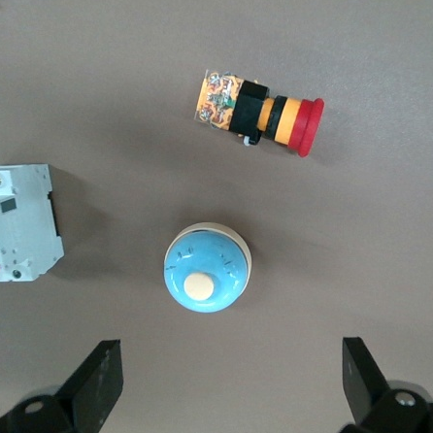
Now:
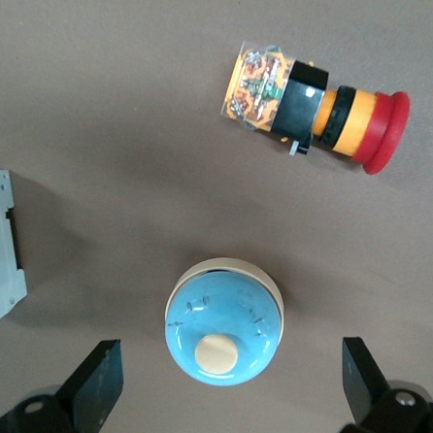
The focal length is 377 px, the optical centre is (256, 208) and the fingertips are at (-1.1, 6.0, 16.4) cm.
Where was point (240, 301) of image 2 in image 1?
[214, 250]
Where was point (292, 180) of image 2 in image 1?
[250, 162]
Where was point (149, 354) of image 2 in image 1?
[154, 297]
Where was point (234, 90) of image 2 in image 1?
[202, 103]
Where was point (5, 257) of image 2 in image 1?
[48, 227]
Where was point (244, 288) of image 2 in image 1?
[217, 241]
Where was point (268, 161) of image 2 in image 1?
[232, 149]
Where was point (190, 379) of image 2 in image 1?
[182, 307]
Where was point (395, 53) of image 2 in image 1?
[320, 69]
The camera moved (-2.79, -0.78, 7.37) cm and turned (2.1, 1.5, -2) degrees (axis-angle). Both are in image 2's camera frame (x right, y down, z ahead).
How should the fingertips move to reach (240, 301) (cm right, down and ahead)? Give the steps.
In image 1: (214, 250)
Lens distortion: small
Without the rotation = (214, 250) rotated by (-2.1, -1.5, 2) degrees = (202, 263)
Parallax in x = 202 - 240 = -38 px
Pixels from centre = 202 - 256 = -54 px
Depth = (focal length * move right - pixels from centre * move ahead) / parallax = (377 * (-2.79) - (-54) * 7.37) / (-38) = (-1051.83 - (-397.98)) / (-38) = -653.85 / (-38) = 17.2 cm
Right of the camera = (x - centre x) * depth / focal length = (240 - 256) * 17.2 / 377 = -0.7 cm
Down from the camera = (y - centre y) * depth / focal length = (301 - 208) * 17.2 / 377 = 4.2 cm
From the fingertips = (right, down, depth) - fingertips = (-0.7, 4.2, 17.2) - (-1.1, 6.0, 16.4) = (0.4, -1.8, 0.8) cm
Would closing now pinch that exact spot? maybe
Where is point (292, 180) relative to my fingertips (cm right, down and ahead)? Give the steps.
In image 1: (250, 162)
Lens distortion: small
Without the rotation = (250, 162) rotated by (-2.1, -1.5, 2) degrees = (242, 176)
Parallax in x = 242 - 292 = -50 px
Pixels from centre = 242 - 256 = -14 px
Depth = (focal length * move right - pixels from centre * move ahead) / parallax = (377 * (-2.79) - (-14) * 7.37) / (-50) = (-1051.83 - (-103.18)) / (-50) = -948.65 / (-50) = 19.0 cm
Right of the camera = (x - centre x) * depth / focal length = (292 - 256) * 19.0 / 377 = 1.8 cm
Down from the camera = (y - centre y) * depth / focal length = (180 - 208) * 19.0 / 377 = -1.4 cm
From the fingertips = (right, down, depth) - fingertips = (1.8, -1.4, 19.0) - (-1.1, 6.0, 16.4) = (2.9, -7.4, 2.6) cm
Would closing now pinch that exact spot? no
